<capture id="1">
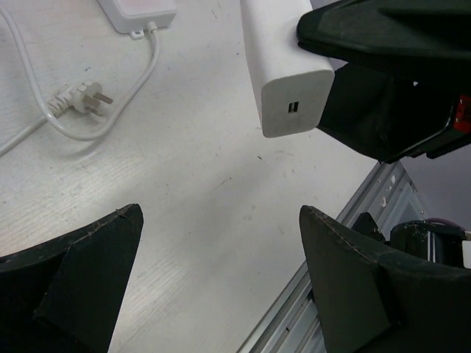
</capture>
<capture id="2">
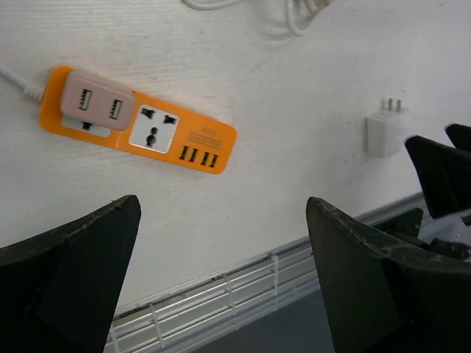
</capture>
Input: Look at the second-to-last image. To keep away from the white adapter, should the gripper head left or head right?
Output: Right.
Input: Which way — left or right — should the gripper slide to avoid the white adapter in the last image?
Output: Left.
